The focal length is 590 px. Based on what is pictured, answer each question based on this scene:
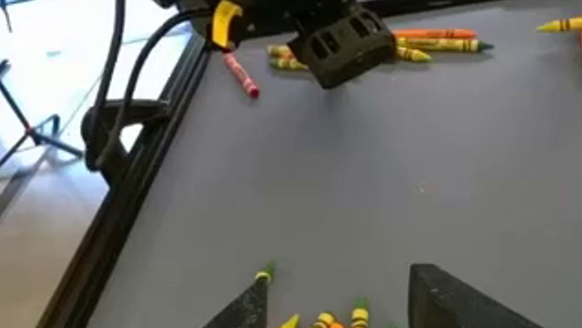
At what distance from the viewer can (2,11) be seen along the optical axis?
3.486 meters

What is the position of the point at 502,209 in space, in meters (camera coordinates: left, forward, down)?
(-0.123, 0.348, 0.027)

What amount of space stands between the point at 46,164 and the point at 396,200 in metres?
2.019

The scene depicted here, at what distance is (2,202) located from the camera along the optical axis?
201.7cm

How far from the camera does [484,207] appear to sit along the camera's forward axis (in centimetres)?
35.2

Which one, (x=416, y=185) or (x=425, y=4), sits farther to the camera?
(x=425, y=4)

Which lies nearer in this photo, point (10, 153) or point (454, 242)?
point (454, 242)

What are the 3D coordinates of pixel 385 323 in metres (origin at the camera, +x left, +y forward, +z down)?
(-0.049, 0.306, 0.083)

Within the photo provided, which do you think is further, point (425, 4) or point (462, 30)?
point (425, 4)

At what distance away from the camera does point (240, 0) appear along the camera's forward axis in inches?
15.48

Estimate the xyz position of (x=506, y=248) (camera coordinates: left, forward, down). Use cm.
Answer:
(-11.7, 32.6, 4.6)

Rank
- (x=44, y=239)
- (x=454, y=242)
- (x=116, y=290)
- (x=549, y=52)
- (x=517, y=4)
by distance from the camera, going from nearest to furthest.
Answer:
(x=454, y=242) → (x=116, y=290) → (x=549, y=52) → (x=517, y=4) → (x=44, y=239)

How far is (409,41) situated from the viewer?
0.500 metres

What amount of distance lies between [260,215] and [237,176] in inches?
1.91

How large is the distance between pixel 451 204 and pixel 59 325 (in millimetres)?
243

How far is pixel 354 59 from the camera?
14.69 inches

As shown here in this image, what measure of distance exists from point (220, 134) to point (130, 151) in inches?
2.82

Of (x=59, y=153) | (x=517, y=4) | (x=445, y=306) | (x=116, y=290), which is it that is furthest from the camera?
(x=59, y=153)

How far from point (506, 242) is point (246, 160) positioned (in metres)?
0.195

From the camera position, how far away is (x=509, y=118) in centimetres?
40.9

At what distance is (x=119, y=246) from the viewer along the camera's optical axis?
39.7 centimetres

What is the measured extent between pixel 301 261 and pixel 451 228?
9.0 centimetres

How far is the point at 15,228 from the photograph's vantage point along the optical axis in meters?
1.883
